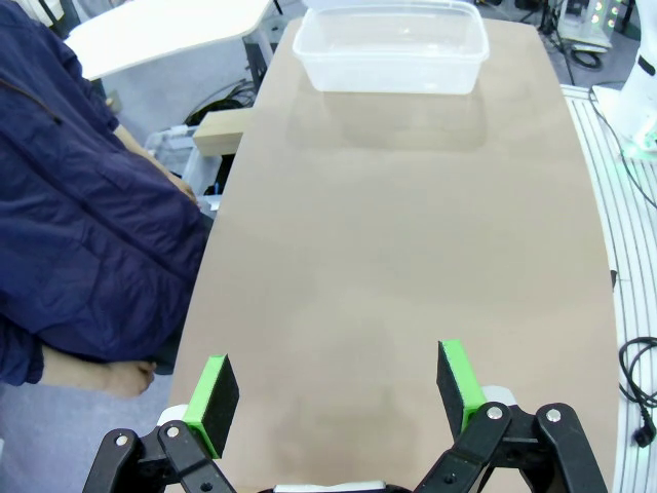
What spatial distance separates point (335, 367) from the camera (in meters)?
0.441

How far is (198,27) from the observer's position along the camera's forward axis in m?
0.875

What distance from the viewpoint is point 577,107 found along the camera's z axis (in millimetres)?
729

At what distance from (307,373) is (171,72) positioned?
268.1 centimetres

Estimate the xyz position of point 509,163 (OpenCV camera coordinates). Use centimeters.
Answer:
(27.7, -13.9, 52.5)

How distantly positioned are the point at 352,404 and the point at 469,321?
0.574 ft

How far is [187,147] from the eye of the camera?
1879 mm

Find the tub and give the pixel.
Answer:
[390,46]

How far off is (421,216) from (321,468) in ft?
1.168

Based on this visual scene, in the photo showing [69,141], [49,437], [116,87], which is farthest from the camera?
[116,87]

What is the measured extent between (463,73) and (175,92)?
7.461 feet

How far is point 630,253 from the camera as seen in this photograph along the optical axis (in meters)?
0.557

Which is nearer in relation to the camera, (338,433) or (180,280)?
(338,433)

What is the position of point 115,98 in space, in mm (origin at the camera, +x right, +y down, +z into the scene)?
(-1686, -1204, 2388)

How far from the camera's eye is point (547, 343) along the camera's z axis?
0.407m

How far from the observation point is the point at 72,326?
0.443 m

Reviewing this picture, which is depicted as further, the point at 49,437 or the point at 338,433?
the point at 49,437

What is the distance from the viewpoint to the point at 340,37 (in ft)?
2.287
